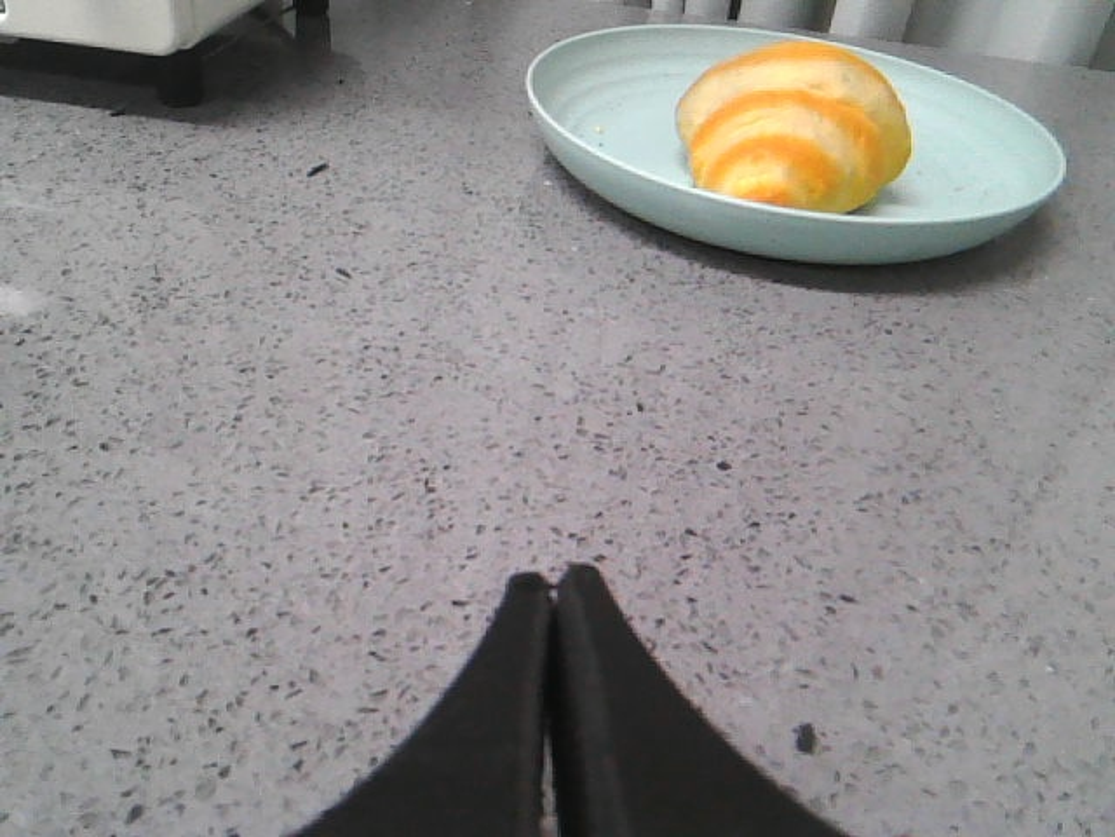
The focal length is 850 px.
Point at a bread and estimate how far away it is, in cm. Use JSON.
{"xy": [791, 122], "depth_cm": 28.2}
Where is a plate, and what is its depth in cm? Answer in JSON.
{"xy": [605, 88], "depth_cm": 38.2}
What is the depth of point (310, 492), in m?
0.187
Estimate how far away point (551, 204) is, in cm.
30.8
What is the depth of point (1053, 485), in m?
0.212
